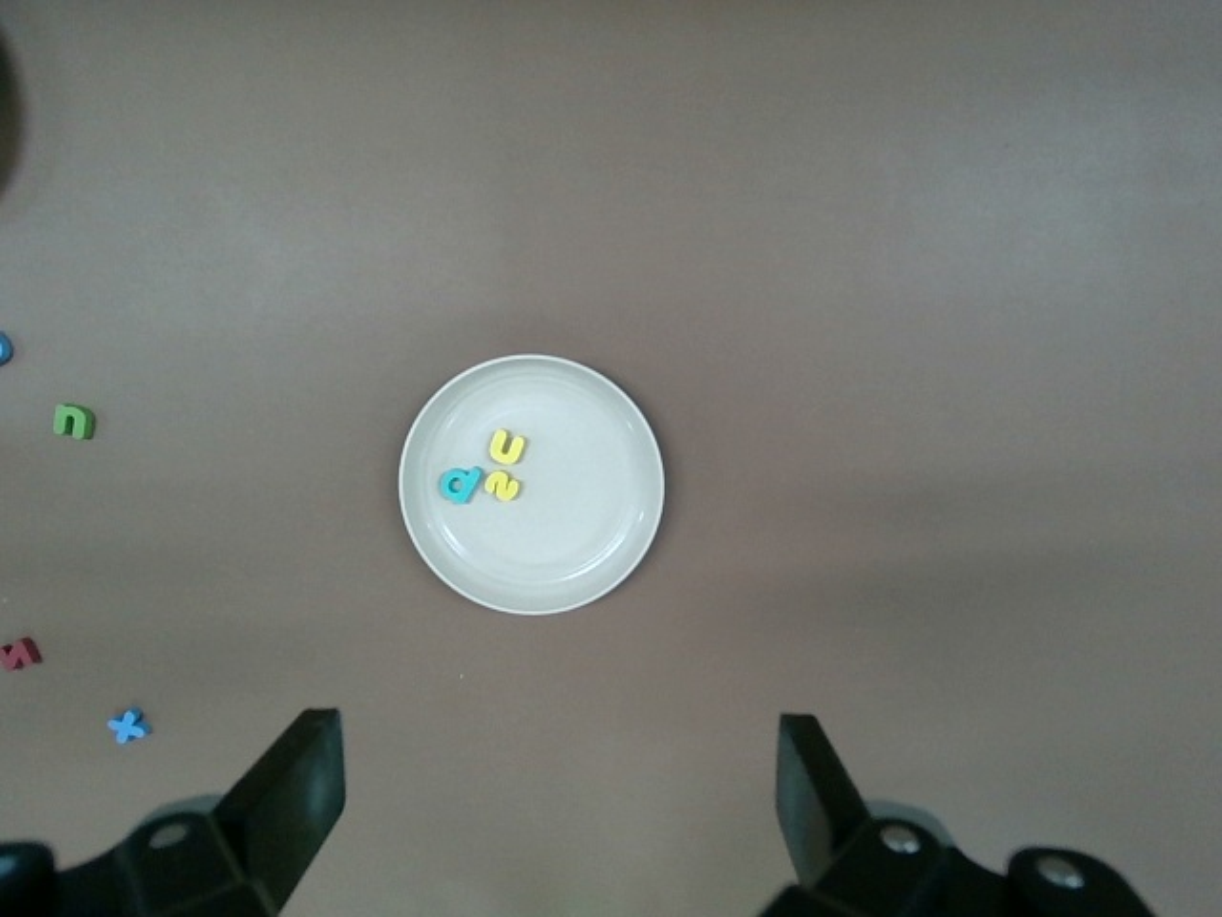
Operator: Hey, how wide's the beige plate? No need to be exact.
Robot: 199 mm.
Operator: Looking at this photo, what's the depth of the beige plate? No need to be exact.
Robot: 581 mm.
